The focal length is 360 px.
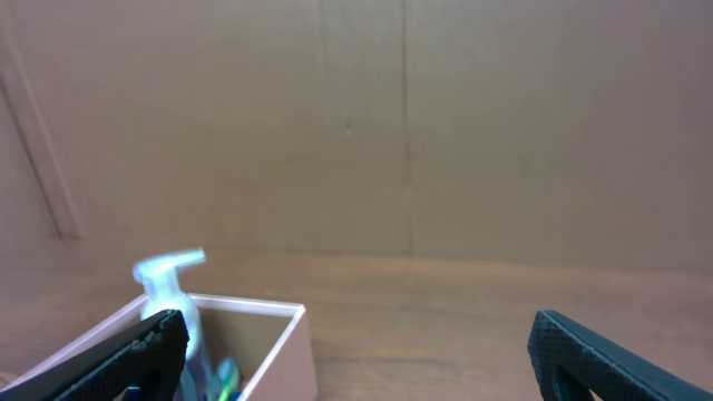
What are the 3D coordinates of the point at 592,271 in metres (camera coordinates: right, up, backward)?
(0.374, -0.113, -0.562)

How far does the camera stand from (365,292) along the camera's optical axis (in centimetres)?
55.8

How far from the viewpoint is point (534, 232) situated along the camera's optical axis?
0.590 metres

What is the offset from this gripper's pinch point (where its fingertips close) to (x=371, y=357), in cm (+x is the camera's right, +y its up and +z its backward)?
(2.1, -15.0, -32.6)

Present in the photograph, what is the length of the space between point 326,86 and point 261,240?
335 mm

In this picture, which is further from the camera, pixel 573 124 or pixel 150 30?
pixel 150 30

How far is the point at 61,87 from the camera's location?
754 millimetres

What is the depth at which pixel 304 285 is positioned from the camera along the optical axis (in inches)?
23.30

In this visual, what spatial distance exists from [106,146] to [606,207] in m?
0.955

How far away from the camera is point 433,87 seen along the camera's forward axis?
0.563 m

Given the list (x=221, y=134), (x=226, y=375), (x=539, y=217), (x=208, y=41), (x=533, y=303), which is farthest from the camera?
(x=221, y=134)

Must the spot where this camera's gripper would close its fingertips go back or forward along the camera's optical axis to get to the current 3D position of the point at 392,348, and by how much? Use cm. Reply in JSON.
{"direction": "forward", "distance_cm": 33.8}

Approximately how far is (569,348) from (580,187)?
0.565m

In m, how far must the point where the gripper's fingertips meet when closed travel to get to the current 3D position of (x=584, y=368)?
0.052

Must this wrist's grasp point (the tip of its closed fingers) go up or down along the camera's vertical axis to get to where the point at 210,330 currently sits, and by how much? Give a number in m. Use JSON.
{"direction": "down", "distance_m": 0.108}

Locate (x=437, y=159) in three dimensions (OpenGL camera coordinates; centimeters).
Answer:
(13.8, 6.5, -59.7)

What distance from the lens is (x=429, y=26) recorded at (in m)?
0.538

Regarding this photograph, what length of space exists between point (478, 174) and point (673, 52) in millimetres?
288

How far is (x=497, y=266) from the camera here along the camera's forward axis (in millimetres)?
602

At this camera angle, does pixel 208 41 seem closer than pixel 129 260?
Yes

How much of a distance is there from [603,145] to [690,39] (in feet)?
0.511

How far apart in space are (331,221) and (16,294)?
580mm

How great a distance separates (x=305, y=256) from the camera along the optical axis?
0.702 meters

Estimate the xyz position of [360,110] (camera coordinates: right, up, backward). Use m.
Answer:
(0.012, 0.147, -0.605)

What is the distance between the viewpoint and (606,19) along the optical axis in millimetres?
477

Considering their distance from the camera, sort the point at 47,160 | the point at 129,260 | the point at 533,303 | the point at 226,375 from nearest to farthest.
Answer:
the point at 226,375 < the point at 533,303 < the point at 129,260 < the point at 47,160

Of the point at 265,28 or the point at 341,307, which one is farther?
the point at 265,28
